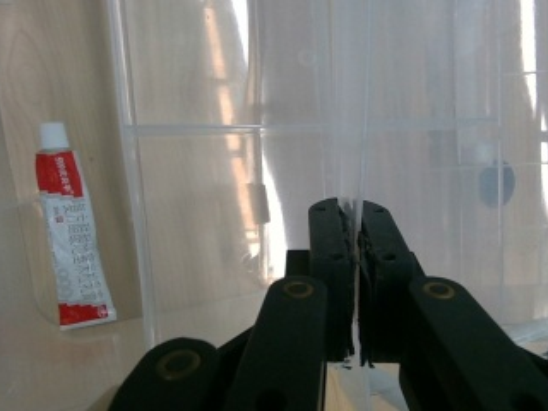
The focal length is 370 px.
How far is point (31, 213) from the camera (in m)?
0.239
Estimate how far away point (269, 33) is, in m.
0.282
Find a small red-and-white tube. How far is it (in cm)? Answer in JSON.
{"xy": [69, 240], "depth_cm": 22.7}
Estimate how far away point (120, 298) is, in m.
0.263
